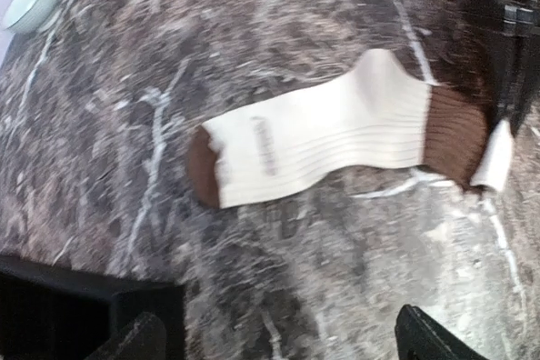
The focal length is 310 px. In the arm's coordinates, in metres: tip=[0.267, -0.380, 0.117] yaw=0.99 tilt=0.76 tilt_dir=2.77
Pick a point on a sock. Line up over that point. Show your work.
Sock: pixel (377, 117)
Spot straight below the gripper: (311, 297)
Offset right in the image ≈ 0.054 m
Offset up in the image ≈ 0.119 m
Image right, in the arm's axes = (cos(yaw), sin(yaw)) = (cos(0.99), sin(0.99)) = (0.549, 0.836)
Image up, in the arm's axes = (-sin(yaw), cos(yaw)) = (-0.836, 0.549)
Move = offset right × image right + offset up × image up = 0.054 × (0.549, 0.836) + 0.119 × (-0.836, 0.549) = (-0.070, 0.110) m
Goal = tip + move = (0.267, -0.380) + (-0.070, 0.110) = (0.197, -0.270) m
Length of the move = √((-0.070)² + 0.110²) = 0.130 m
Lined up before moving (within 0.02 m)? 0.130 ≥ 0.02, so no
